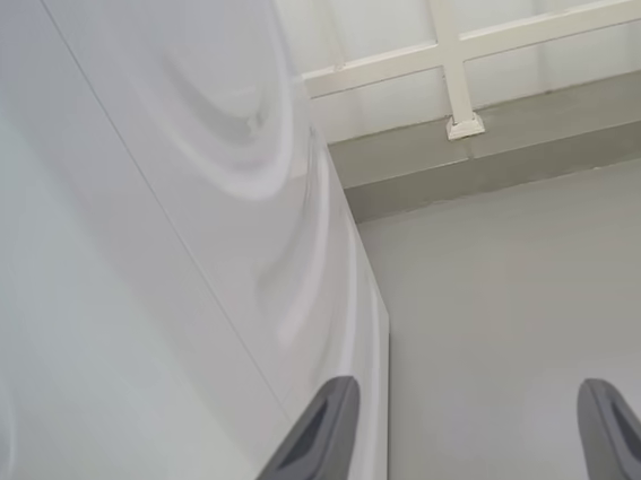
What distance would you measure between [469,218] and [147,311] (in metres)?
0.810

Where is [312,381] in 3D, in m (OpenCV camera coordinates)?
(-0.008, 0.105, 0.419)

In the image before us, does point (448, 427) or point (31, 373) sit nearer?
point (31, 373)

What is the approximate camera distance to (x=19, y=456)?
31.7cm

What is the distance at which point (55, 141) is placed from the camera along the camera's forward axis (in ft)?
0.789

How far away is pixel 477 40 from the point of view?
1.065m

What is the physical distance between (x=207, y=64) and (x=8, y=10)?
169 millimetres

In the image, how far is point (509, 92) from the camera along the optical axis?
4.046 feet

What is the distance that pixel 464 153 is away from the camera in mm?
1070

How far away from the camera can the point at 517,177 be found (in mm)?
1031

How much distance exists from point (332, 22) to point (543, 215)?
0.537m

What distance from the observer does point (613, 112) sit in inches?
39.80

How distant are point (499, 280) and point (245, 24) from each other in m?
0.494

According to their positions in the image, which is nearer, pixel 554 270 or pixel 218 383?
pixel 218 383

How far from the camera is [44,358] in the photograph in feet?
0.919

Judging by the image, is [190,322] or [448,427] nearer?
[190,322]

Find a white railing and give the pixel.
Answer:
[637, 6]

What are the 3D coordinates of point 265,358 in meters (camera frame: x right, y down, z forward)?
(-0.035, 0.073, 0.352)
